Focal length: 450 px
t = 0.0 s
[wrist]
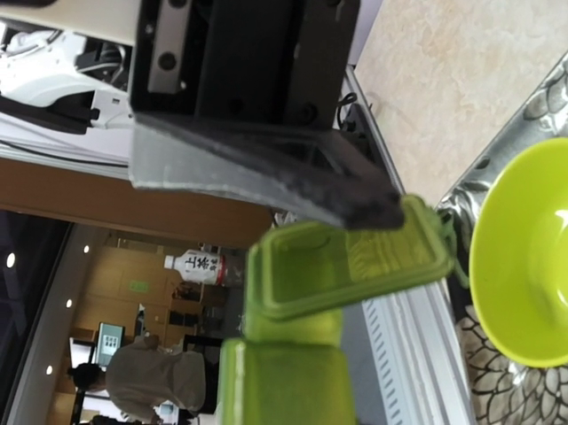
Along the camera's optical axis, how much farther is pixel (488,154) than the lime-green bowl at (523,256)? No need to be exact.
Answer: 0.06 m.
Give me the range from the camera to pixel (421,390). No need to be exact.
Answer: 0.37 m.
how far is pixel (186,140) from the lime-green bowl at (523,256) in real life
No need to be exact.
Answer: 0.22 m.
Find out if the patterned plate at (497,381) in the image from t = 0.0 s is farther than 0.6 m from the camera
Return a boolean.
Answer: False
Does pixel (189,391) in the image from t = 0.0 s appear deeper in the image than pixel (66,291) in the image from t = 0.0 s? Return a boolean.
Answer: False
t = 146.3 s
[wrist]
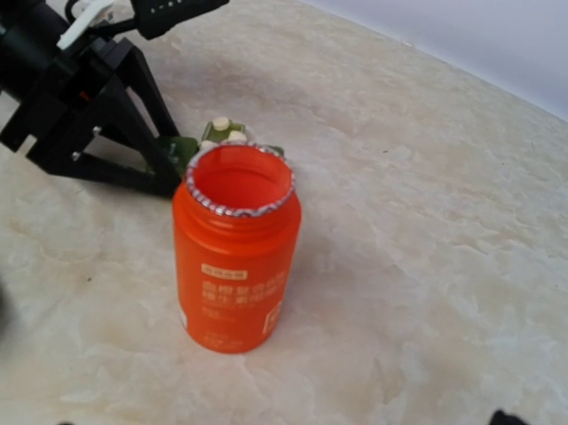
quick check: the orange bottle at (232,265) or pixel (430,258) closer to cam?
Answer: The orange bottle at (232,265).
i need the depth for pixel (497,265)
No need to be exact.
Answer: 0.29 m.
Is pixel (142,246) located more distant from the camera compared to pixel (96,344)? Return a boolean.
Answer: True
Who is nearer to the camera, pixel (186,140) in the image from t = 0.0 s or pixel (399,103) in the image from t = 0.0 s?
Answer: Pixel (186,140) in the image from t = 0.0 s.
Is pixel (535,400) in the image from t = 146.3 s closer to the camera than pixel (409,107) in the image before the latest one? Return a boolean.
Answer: True
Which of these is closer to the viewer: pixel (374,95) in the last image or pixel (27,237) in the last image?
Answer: Pixel (27,237) in the last image.
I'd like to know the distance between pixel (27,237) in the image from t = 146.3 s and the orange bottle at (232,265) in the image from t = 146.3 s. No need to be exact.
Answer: 0.16 m.
